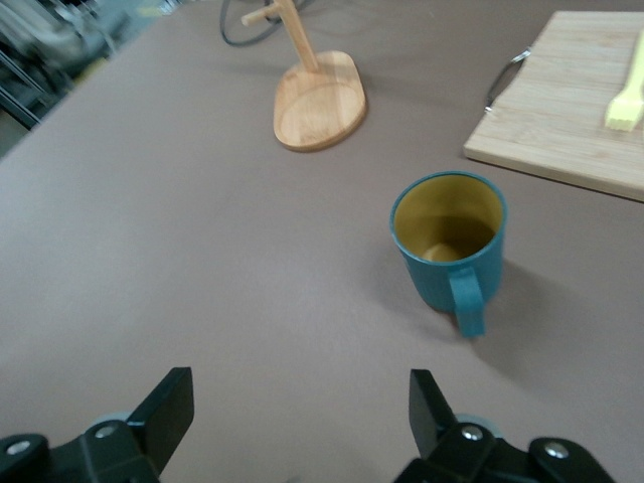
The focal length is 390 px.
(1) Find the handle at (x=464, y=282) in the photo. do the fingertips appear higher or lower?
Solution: In the photo, the fingertips appear lower than the handle at (x=464, y=282).
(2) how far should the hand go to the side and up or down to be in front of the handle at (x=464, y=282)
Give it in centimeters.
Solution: Move 10.4 centimeters to the right and 2.9 centimeters up.
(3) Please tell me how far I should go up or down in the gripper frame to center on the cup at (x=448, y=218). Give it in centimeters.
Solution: The gripper's vertical error to the cup at (x=448, y=218), expressed in its own frame, is 7.0 centimeters up.
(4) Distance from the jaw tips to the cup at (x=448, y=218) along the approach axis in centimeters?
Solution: About 18.5 centimeters, forward only.
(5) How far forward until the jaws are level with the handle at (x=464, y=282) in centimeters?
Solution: 10.2 centimeters.
